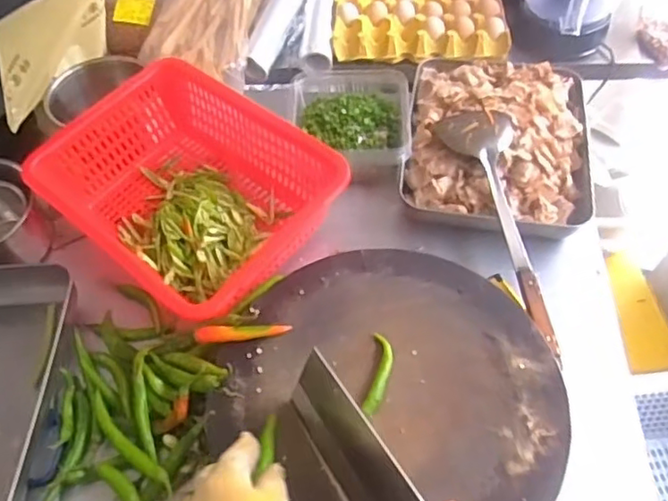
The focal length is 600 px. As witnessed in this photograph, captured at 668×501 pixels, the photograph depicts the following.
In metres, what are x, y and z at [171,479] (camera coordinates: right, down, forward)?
(-0.163, 0.229, 0.606)

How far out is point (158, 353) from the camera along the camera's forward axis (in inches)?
25.76

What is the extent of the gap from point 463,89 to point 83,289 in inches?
22.73

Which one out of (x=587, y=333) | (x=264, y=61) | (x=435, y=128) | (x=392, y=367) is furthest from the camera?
(x=264, y=61)

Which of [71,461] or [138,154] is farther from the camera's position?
[138,154]

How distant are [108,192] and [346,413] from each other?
0.498 meters

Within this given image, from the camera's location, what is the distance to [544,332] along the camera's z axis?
26.07 inches

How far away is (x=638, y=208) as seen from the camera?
143.3cm

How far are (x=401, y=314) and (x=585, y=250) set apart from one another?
271 mm

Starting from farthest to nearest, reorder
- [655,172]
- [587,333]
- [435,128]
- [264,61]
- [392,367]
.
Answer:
[655,172] > [264,61] > [435,128] > [587,333] > [392,367]

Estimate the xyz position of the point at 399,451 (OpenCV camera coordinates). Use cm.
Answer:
(6.0, 18.4, 55.3)

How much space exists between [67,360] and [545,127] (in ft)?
2.144

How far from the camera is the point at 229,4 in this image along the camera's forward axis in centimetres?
105.5

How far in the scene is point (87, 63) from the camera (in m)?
0.865

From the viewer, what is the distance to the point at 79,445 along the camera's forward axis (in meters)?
0.627

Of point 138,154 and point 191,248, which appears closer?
point 191,248

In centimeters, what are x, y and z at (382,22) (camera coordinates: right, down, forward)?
(8.4, -39.6, 105.1)

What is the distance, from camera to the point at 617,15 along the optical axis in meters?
1.147

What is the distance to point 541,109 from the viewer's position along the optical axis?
0.817 m

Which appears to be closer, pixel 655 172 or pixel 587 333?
pixel 587 333

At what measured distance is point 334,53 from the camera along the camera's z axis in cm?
102.0

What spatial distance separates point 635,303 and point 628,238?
283 mm

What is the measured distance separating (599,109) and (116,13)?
1113mm
